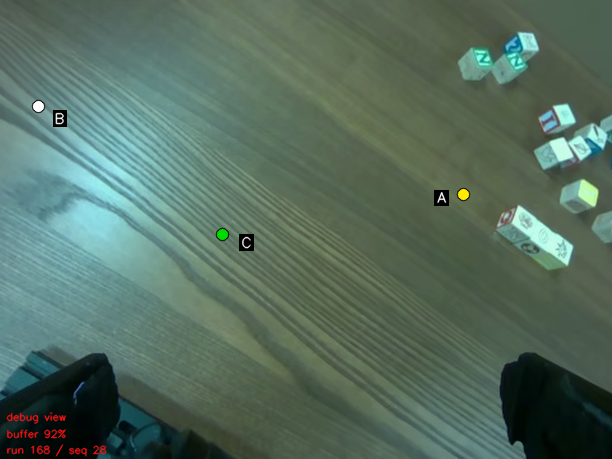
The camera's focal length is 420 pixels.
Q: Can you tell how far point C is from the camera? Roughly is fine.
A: 41 cm
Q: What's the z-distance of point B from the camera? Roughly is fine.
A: 39 cm
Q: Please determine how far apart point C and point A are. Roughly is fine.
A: 30 cm
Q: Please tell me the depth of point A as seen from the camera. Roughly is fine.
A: 51 cm
